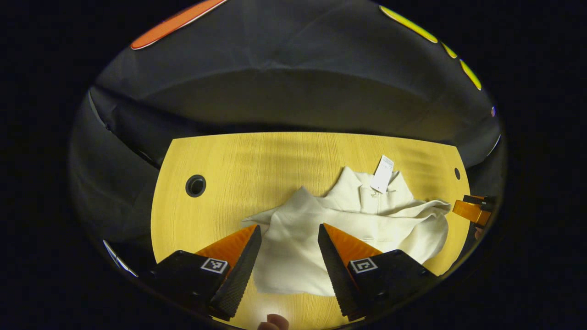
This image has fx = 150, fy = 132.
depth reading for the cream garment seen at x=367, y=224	205 mm.
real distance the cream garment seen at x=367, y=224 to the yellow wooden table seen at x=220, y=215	254 mm.
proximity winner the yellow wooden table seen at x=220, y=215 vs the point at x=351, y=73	The point at x=351, y=73.
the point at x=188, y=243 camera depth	194 mm.
